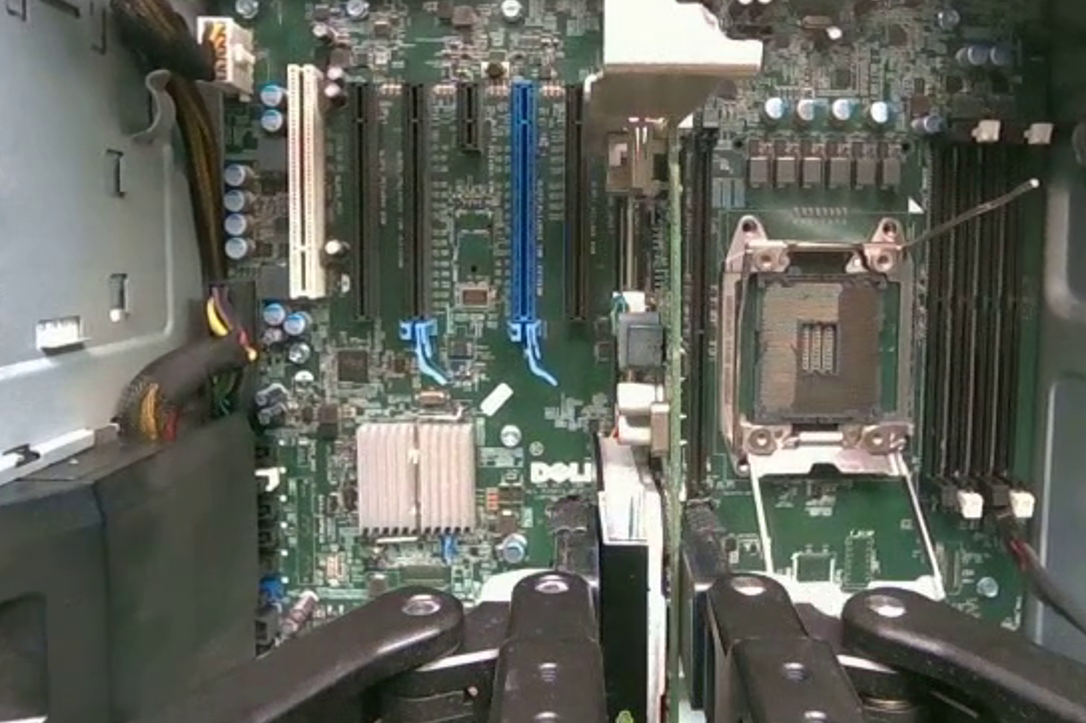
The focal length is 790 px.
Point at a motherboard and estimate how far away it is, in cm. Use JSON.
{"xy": [460, 248], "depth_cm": 30.4}
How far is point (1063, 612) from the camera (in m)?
0.271
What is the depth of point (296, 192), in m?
0.289
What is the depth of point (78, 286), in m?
0.224
